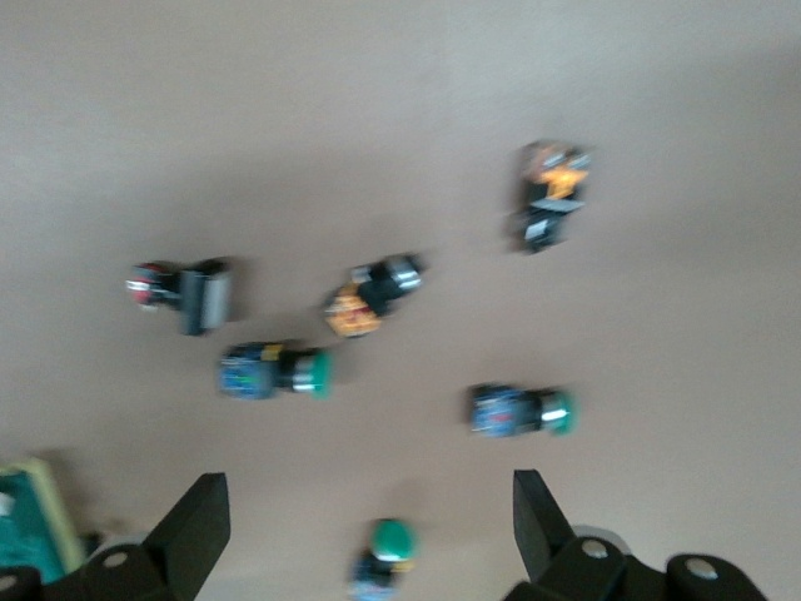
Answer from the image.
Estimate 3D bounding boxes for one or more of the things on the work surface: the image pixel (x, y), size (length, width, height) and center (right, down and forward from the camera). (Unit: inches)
1. small toy figure: [553, 172], [2.9, 1.4, 1.3], [4.1, -2.9, 13.4] in
2. small toy figure: [200, 292], [2.8, 1.9, 1.3], [-6.3, -0.2, 13.7] in
3. small toy figure: [357, 308], [3.0, 1.5, 1.0], [-0.8, -0.3, 14.1] in
4. small toy figure: [252, 371], [3.2, 1.5, 1.2], [-3.7, 2.0, 14.7] in
5. small toy figure: [498, 410], [3.3, 1.5, 1.1], [3.9, 3.4, 15.7] in

